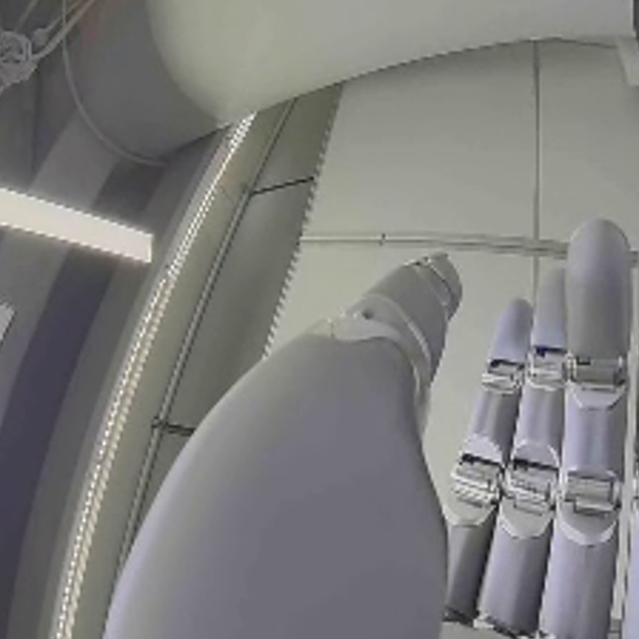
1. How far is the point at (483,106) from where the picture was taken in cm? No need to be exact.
about 132 centimeters
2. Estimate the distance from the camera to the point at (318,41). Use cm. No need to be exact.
about 138 centimeters
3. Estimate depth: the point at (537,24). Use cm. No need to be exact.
about 107 centimeters
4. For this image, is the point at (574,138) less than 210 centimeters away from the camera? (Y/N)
Y
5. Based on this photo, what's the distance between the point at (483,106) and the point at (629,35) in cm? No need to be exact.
about 58 centimeters
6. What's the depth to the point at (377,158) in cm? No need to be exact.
about 147 centimeters
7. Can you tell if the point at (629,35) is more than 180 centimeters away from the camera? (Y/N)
N
